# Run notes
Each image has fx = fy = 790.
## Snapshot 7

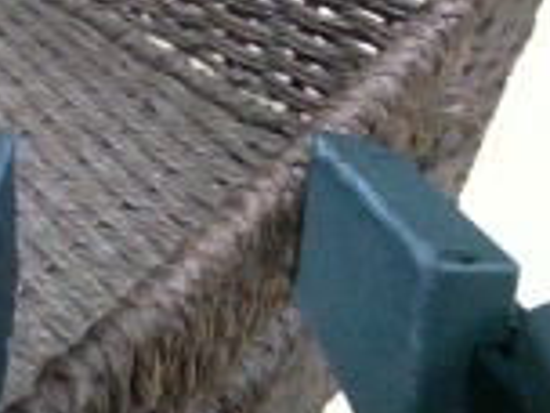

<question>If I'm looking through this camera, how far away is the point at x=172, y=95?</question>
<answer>29.1 centimeters</answer>
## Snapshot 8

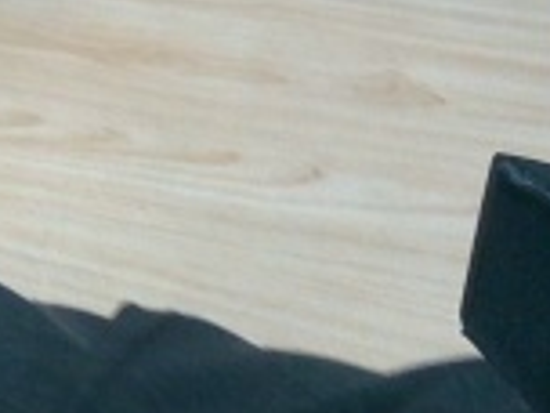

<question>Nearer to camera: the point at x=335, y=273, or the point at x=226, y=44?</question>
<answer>the point at x=335, y=273</answer>
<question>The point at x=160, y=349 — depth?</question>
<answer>20.4 centimeters</answer>
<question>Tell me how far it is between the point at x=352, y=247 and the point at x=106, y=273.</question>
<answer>8.7 centimeters</answer>
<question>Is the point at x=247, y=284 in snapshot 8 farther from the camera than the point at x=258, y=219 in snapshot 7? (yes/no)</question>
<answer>yes</answer>
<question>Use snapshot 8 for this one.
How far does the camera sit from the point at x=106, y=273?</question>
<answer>26.8 centimeters</answer>
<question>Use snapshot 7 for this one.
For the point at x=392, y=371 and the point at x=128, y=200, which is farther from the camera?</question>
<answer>the point at x=128, y=200</answer>
